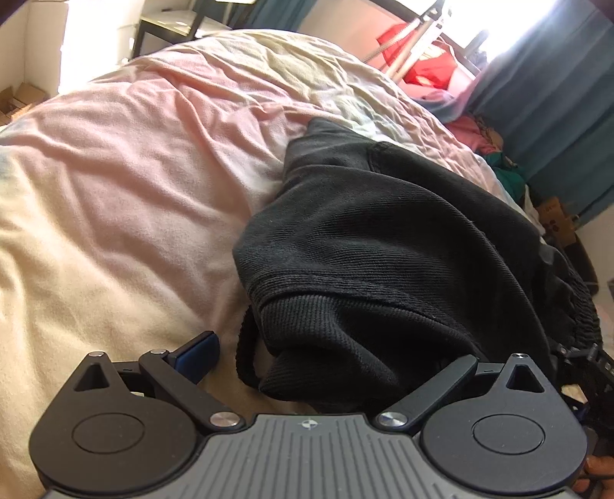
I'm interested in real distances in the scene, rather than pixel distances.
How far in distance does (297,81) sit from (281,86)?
39 mm

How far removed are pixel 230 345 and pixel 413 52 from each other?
1.41m

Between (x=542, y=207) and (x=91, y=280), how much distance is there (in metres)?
2.14

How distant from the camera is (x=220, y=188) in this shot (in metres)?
0.20

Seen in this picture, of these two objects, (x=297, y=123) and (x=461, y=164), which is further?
(x=461, y=164)

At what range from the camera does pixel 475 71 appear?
1.23 metres

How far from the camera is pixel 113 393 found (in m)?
0.06

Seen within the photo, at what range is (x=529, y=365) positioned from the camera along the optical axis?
0.07 metres

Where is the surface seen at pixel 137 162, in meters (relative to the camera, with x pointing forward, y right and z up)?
(0.168, -0.123, 0.074)

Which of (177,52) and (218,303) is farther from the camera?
(177,52)

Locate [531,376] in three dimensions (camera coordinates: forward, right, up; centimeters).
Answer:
(6.9, 7.4, -3.6)

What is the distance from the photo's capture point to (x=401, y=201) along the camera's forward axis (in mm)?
137

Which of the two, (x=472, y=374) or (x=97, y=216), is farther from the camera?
(x=97, y=216)

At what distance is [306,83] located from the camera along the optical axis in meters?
0.37

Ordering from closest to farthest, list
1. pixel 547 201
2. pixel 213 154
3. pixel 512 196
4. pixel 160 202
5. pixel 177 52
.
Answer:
pixel 160 202 → pixel 213 154 → pixel 177 52 → pixel 512 196 → pixel 547 201

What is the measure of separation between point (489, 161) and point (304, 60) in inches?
46.78

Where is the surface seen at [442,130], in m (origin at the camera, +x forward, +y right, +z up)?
(0.575, 0.315, 0.324)

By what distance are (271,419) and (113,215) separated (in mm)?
156

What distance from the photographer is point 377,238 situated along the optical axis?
0.13m

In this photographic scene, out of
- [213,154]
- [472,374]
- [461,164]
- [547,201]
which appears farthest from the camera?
[547,201]

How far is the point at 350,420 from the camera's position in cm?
6.2

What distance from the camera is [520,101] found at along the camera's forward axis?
3.654 feet

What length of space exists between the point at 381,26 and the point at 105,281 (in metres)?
1.85
